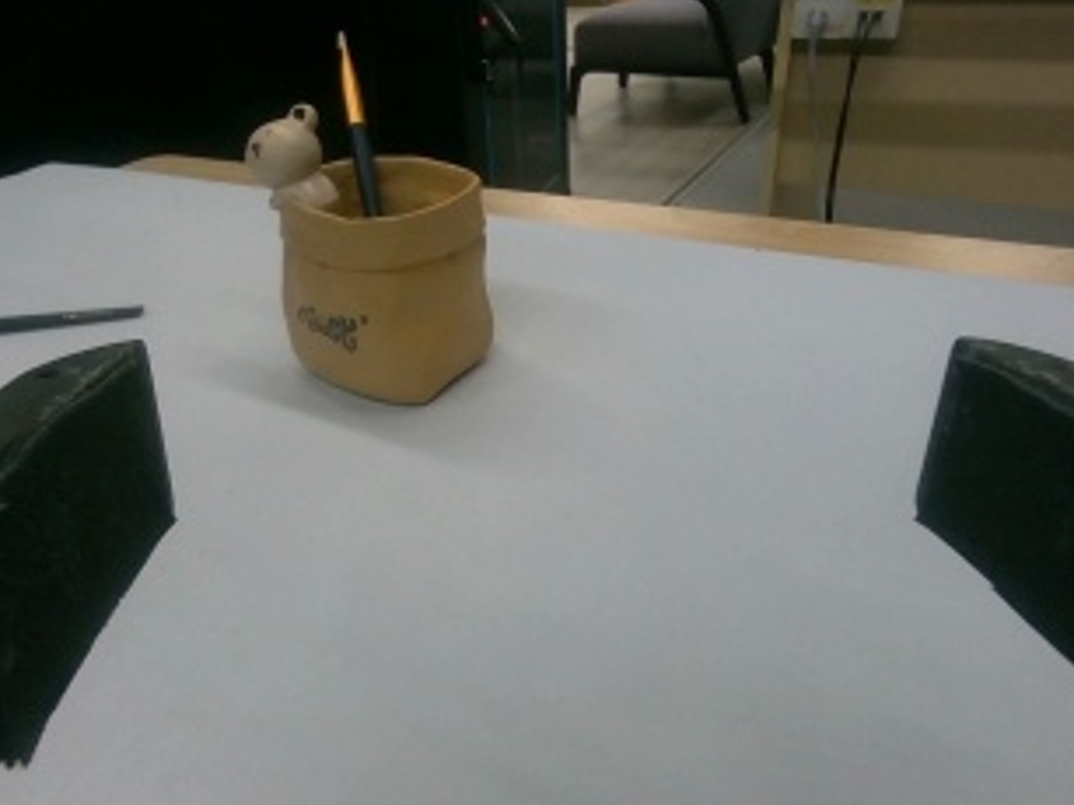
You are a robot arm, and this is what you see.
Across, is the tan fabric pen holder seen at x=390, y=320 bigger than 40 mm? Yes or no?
yes

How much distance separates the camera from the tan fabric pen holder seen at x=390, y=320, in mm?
276 mm

